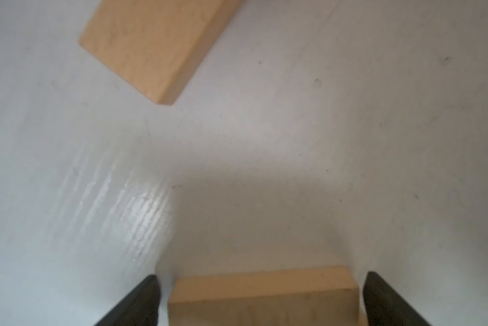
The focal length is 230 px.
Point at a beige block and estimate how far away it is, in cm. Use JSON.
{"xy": [262, 314], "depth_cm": 8.6}
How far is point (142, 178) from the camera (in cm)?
9.1
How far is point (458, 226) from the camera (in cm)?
10.9
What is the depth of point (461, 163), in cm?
10.3
